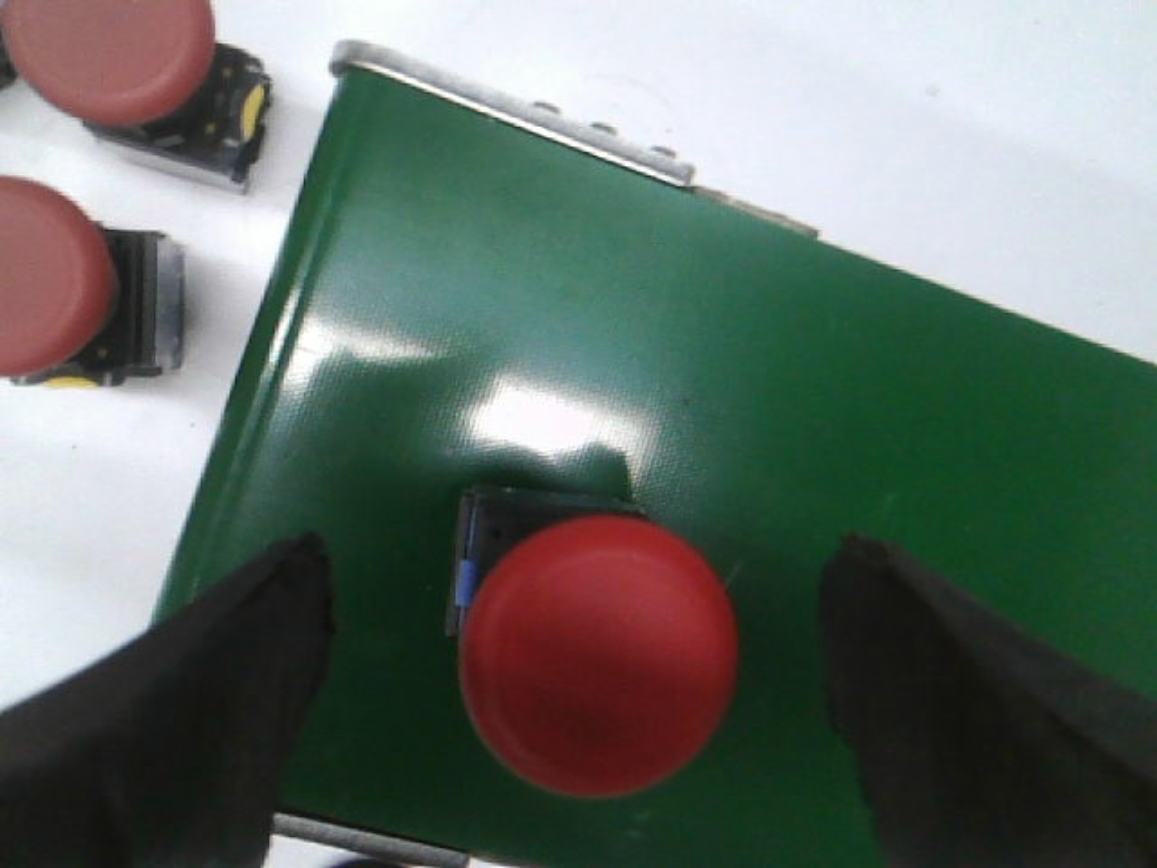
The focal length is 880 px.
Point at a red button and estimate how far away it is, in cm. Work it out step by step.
Pixel: (601, 659)
Endpoints: (598, 518), (598, 796)
Size in the image = 796 - 518 = 278 px
True size ~ 4.0 cm
Distance from the camera = focal length * true size / size in the image = 880 * 4.0 / 278 = 12.7 cm
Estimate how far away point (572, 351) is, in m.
0.193
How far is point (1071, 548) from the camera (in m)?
0.213
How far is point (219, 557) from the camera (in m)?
0.180
